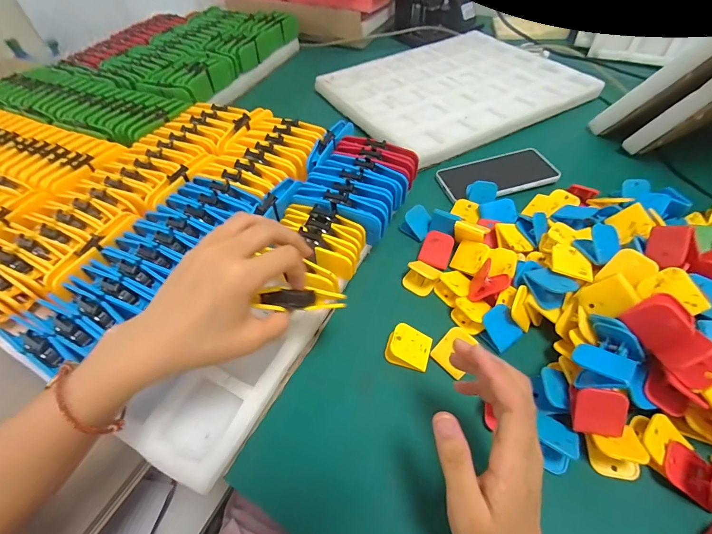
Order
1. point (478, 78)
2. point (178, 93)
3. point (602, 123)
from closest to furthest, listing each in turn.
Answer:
point (602, 123) → point (178, 93) → point (478, 78)

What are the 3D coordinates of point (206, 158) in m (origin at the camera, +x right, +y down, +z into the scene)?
(-0.202, -0.147, 0.474)

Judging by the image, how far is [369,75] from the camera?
2.340 feet

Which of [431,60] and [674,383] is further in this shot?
[431,60]

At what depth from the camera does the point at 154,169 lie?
0.472 metres

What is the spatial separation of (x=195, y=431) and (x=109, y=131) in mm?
483

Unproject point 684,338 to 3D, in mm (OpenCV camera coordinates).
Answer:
(253, 55, 269)

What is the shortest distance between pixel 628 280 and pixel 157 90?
0.752 meters

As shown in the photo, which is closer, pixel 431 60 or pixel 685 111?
pixel 685 111

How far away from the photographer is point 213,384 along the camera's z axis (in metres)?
0.330

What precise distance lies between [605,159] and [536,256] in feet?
0.943

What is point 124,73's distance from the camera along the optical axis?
0.666 meters

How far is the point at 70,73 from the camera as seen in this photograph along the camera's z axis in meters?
0.673

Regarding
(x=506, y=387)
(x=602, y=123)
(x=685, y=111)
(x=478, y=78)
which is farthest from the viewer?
(x=478, y=78)

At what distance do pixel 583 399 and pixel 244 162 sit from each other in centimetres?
44.8

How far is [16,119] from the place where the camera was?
0.562m

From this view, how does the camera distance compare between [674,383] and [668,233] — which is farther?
[668,233]

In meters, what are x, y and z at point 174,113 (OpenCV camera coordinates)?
(-0.295, -0.250, 0.569)

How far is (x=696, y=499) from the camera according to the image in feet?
0.863

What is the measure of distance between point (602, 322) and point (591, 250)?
0.081 meters

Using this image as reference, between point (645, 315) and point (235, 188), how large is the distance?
43.2 centimetres

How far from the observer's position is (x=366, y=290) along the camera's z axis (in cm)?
41.6

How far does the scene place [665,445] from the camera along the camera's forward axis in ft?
0.929
